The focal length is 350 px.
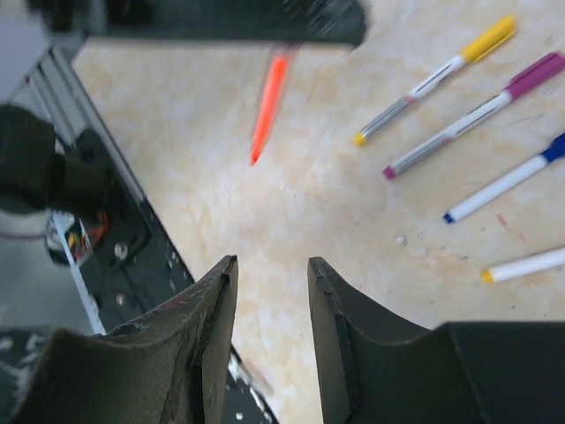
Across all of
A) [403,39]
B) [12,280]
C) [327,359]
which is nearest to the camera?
[327,359]

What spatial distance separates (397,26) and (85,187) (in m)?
0.344

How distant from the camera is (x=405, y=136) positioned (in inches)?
10.74

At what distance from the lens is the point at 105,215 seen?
1.275 feet

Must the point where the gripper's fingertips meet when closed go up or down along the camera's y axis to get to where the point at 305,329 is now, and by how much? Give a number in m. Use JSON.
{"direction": "down", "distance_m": 0.071}

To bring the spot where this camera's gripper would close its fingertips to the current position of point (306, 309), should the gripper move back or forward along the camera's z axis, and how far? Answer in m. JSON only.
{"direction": "forward", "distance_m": 0.129}

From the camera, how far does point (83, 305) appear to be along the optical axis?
0.383m

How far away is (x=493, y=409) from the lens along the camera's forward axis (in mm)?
29

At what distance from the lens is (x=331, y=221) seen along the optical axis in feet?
0.934

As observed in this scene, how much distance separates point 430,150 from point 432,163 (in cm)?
1.1

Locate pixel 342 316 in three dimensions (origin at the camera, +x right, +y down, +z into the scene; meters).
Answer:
(0.014, 0.024, 0.082)

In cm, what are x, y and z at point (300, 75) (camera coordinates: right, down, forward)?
(1.7, -13.2, 32.8)

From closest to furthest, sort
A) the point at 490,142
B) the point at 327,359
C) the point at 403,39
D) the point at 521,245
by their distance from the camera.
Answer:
the point at 327,359 → the point at 521,245 → the point at 490,142 → the point at 403,39

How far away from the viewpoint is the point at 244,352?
0.293m

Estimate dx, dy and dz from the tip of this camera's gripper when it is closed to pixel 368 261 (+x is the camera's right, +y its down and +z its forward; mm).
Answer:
(70, 16, 116)

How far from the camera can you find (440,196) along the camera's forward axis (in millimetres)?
252

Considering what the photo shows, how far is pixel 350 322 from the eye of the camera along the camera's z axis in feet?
0.252

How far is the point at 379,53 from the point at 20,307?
1.665ft

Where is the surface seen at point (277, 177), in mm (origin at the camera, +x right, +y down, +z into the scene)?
(-4, -33, 315)

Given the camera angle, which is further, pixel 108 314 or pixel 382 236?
pixel 108 314

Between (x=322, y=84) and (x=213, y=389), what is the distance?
284 mm

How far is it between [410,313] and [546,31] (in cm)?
22.4

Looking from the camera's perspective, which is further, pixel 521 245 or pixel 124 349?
pixel 521 245

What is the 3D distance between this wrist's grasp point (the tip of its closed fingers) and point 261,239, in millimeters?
161

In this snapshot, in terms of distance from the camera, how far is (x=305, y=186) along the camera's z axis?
302mm

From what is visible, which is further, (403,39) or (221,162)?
(221,162)

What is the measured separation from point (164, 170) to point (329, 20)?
0.309 meters
